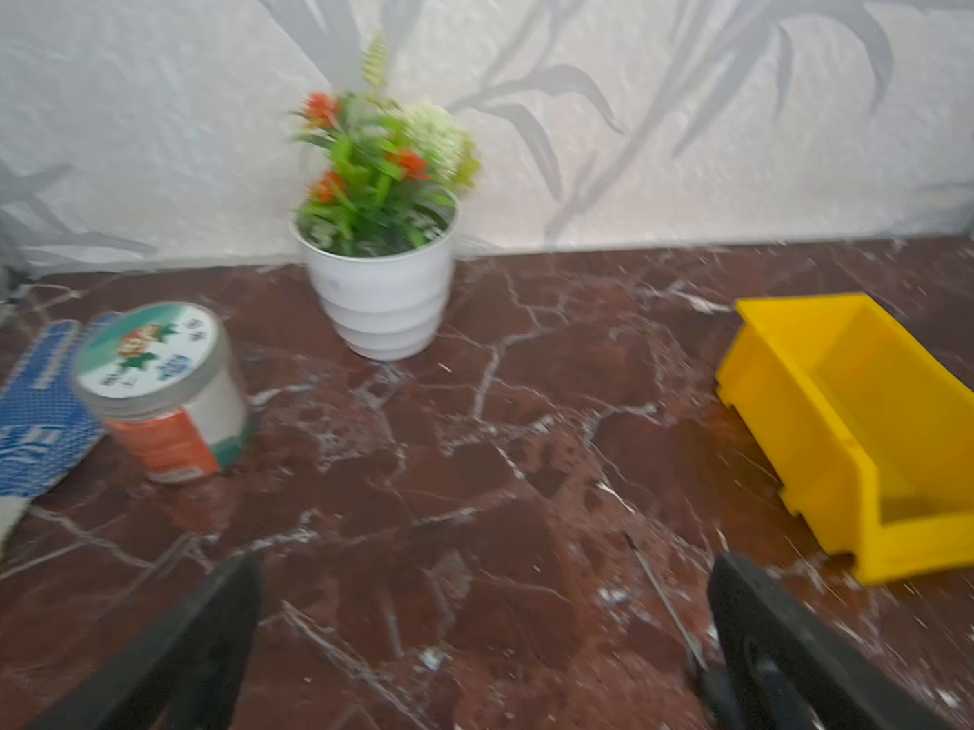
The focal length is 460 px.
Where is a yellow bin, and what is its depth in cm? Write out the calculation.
Position in the image: (908, 470)
Edges: (804, 517), (941, 365)
Span in the image = sqrt((941 - 804)^2 + (517 - 365)^2) = 205 px
True span ≈ 14.4 cm
Distance from the camera = focal length * true span / span in the image = 460 * 14.4 / 205 = 32.3 cm
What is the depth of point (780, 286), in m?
0.52
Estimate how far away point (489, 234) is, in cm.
55.6
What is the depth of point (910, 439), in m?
0.34
